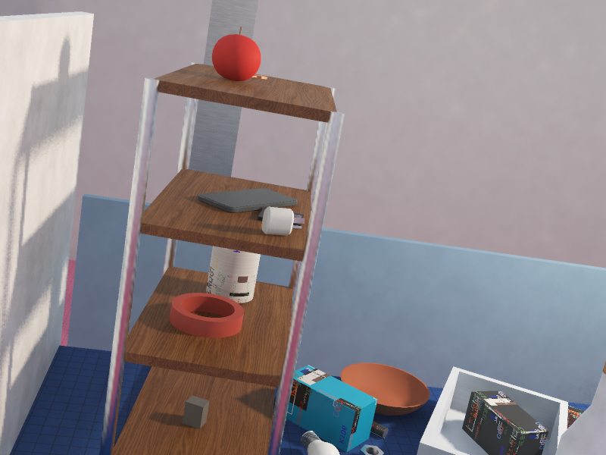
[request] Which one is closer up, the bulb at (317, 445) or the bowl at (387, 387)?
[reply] the bulb
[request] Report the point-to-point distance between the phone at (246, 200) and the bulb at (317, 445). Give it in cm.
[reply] 36.3 centimetres
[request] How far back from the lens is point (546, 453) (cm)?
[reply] 125.5 centimetres
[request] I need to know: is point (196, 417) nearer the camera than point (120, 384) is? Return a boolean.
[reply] false
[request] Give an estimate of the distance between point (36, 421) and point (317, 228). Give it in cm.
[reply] 52.5 centimetres
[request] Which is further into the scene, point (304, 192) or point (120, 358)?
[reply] point (304, 192)
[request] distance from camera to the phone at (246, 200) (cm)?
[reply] 106.2 centimetres
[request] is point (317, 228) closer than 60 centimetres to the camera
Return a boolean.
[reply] false
